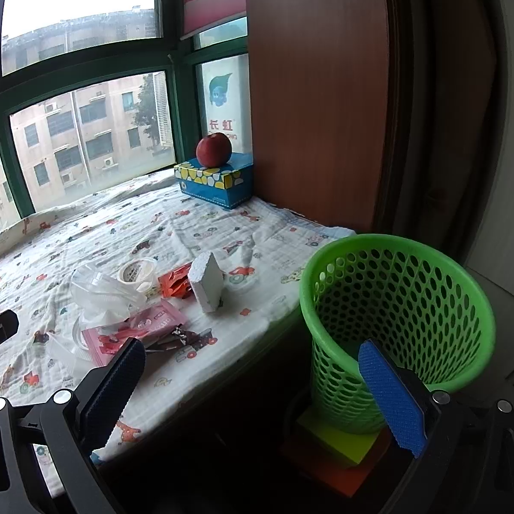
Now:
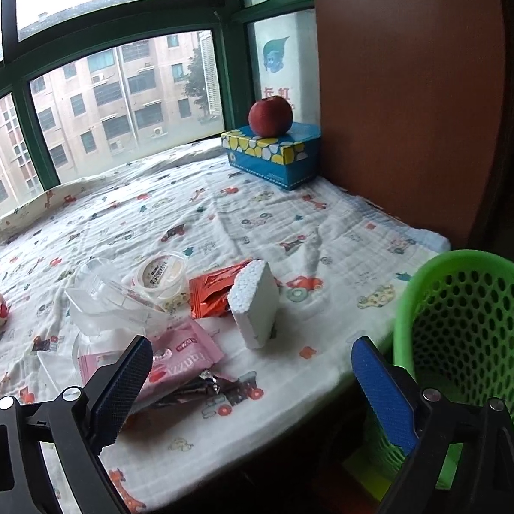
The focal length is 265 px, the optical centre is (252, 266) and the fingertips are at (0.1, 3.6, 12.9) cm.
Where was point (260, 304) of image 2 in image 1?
[209, 279]
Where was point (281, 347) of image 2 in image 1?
[227, 311]
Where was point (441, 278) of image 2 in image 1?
[343, 256]
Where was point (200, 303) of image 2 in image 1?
[168, 289]
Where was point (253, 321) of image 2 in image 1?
[206, 289]
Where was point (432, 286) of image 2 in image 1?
[336, 262]
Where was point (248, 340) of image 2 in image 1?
[203, 306]
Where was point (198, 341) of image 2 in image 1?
[168, 312]
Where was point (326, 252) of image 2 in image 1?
[258, 250]
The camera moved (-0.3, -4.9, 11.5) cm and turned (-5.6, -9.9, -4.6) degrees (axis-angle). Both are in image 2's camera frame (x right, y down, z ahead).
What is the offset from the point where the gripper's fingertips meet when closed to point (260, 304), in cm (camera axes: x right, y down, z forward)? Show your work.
Match in image 1: (209, 279)
Lens distortion: small
With the camera's turn undone = (209, 279) rotated by (5.6, 9.9, 4.6) degrees = (255, 251)
Shift in y = 251 - 304 = -53 px
Pixels from centre = 251 - 266 = -15 px
Depth = (focal length · move down - pixels from centre · move ahead) / shift = (265 · (-4.9) - (-15) · 11.5) / (-53) = (-1298.5 - (-172.5)) / (-53) = -1126 / (-53) = 21.2 cm
Right of the camera = (x - centre x) · depth / focal length = (260 - 252) · 21.2 / 265 = 0.6 cm
Down from the camera = (y - centre y) · depth / focal length = (304 - 266) · 21.2 / 265 = 3.0 cm
Offset = (right, down, depth) - fingertips = (0.6, 3.0, 21.2) - (0.1, 3.6, 12.9) = (0.5, -0.6, 8.3) cm
Between the fingers? no
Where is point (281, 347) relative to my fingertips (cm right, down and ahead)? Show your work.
Match in image 1: (227, 311)
Lens distortion: small
With the camera's turn undone = (227, 311) rotated by (5.6, 9.9, 4.6) degrees = (270, 284)
Shift in y = 284 - 347 = -63 px
Pixels from centre = 284 - 266 = 18 px
Depth = (focal length · move down - pixels from centre · move ahead) / shift = (265 · (-4.9) - 18 · 11.5) / (-63) = (-1298.5 - 207) / (-63) = -1505.5 / (-63) = 23.9 cm
Right of the camera ≈ 2.7 cm
Down from the camera ≈ 7.6 cm
Offset = (right, down, depth) - fingertips = (2.7, 7.6, 23.9) - (0.1, 3.6, 12.9) = (2.6, 4.0, 11.0) cm
Between the fingers? no
